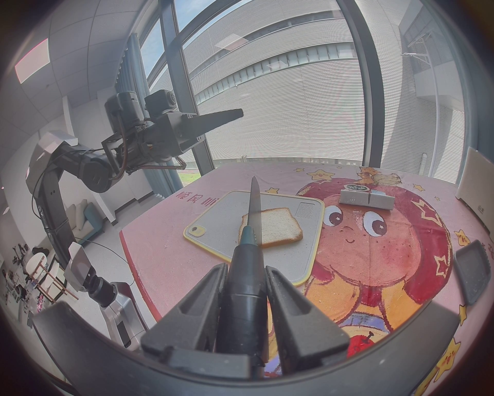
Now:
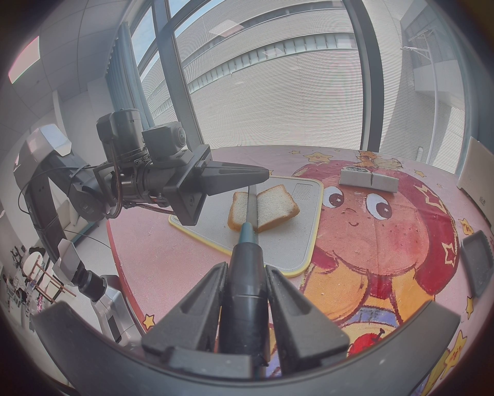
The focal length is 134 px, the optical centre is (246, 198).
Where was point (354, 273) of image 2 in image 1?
[347, 284]
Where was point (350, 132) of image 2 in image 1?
[353, 143]
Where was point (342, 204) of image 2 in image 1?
[341, 223]
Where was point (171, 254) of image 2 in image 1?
[188, 266]
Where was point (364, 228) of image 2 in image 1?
[359, 245]
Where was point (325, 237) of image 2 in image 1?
[324, 253]
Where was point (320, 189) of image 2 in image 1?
[321, 207]
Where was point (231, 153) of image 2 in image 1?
[239, 170]
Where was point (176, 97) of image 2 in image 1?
[185, 111]
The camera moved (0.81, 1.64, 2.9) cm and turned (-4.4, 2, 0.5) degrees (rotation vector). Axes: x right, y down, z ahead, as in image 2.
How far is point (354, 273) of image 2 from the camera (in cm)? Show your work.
Same point in image 1: (347, 284)
Lens distortion: too large to triangulate
Depth ≈ 10.6 cm
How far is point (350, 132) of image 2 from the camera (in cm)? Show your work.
Same point in image 1: (353, 143)
Lens distortion: too large to triangulate
Depth ≈ 62.1 cm
